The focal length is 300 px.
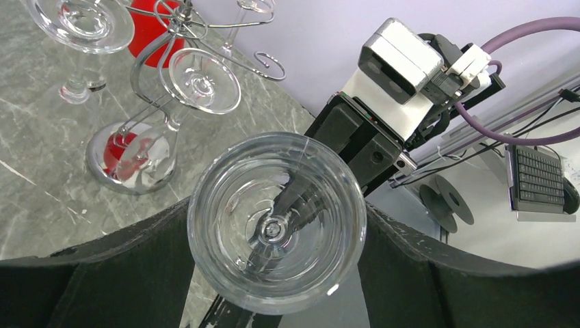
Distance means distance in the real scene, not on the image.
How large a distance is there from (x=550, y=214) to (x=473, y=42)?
0.459m

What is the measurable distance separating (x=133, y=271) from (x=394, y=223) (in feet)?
0.277

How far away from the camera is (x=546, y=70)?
2.113 feet

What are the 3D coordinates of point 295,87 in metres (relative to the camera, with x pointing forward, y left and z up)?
(0.912, -0.020, 0.241)

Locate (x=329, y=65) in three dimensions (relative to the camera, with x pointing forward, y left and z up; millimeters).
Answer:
(825, -112, 282)

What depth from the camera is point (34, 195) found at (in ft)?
1.430

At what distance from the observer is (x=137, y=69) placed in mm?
344

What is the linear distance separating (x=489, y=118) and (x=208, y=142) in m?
0.705

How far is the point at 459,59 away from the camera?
0.564 ft

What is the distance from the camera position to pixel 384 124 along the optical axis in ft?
0.669

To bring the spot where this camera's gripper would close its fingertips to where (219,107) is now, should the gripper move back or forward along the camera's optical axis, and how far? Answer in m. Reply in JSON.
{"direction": "forward", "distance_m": 0.115}

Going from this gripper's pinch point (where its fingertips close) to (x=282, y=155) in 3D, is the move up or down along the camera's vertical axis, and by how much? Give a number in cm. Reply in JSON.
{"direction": "up", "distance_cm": 2.1}

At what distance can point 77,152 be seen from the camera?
0.495 m

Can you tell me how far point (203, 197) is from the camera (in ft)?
0.374

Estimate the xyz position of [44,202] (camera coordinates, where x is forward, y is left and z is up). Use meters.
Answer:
(0.439, 0.367, -0.055)

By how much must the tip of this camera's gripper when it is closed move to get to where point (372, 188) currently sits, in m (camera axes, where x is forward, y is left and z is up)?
(0.071, -0.068, 0.001)

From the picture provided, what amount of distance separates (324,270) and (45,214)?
0.495 metres

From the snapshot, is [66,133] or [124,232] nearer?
[124,232]

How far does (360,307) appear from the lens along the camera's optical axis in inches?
26.25

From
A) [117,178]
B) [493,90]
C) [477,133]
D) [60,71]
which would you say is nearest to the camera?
[493,90]

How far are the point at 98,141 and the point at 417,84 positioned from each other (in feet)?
1.750

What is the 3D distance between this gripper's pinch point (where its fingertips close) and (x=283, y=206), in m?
0.031

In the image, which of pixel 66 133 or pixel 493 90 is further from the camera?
pixel 66 133

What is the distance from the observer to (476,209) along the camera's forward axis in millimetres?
1159

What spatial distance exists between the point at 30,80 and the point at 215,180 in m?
0.597

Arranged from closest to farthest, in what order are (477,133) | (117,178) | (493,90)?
(493,90)
(117,178)
(477,133)

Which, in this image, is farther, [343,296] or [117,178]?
[343,296]
